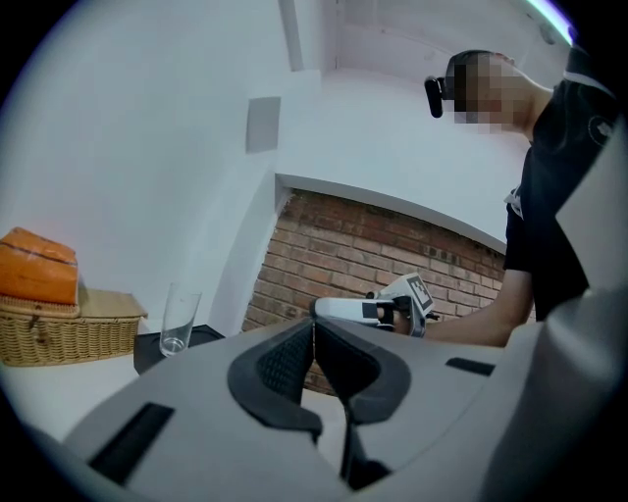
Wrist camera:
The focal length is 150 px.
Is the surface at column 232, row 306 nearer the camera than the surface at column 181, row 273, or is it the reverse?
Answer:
the surface at column 181, row 273
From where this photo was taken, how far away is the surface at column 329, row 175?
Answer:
0.517 m
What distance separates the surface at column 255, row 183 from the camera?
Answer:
0.481 m
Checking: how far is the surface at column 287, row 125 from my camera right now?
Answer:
0.487 m
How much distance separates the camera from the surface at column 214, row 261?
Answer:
0.424 m
